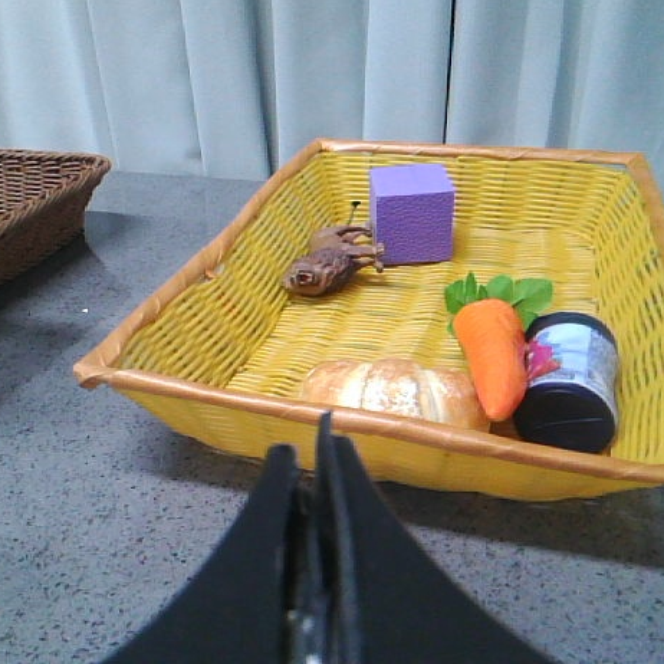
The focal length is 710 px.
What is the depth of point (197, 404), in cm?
33.0
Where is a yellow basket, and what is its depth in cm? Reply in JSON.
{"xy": [214, 354], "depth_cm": 43.6}
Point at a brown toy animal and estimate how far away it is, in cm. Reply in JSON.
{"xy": [334, 260], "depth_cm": 51.9}
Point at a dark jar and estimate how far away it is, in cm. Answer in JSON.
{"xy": [566, 411], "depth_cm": 34.5}
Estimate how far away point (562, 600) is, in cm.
29.8
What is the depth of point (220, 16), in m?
0.74
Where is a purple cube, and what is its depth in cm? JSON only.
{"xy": [413, 200], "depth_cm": 53.7}
